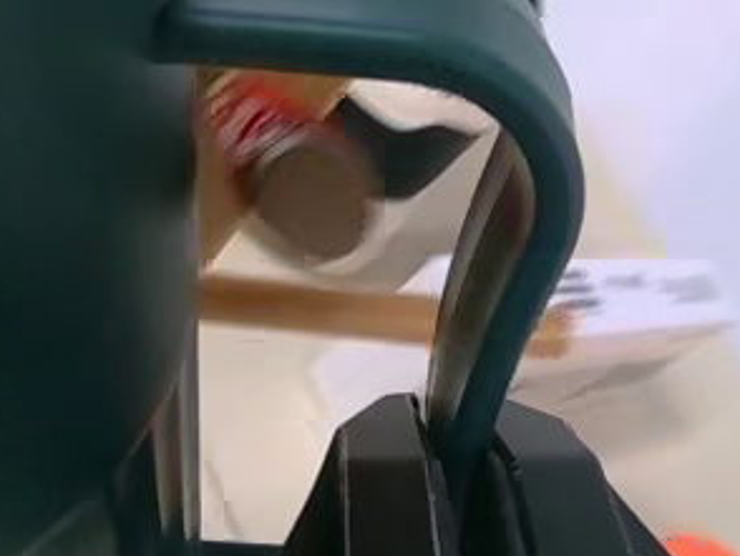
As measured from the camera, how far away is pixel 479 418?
0.08m

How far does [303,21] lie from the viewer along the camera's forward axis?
6.2 centimetres

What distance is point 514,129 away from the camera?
6.5 cm

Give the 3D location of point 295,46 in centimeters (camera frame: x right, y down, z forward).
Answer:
(-0.5, -1.4, 6.2)

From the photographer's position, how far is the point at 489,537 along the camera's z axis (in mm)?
72

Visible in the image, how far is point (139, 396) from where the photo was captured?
0.246ft

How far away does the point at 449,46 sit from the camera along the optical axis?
2.49 inches

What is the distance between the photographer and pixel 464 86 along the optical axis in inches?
2.54

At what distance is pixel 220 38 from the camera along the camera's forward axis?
62 millimetres

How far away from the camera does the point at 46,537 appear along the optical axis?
0.07 metres
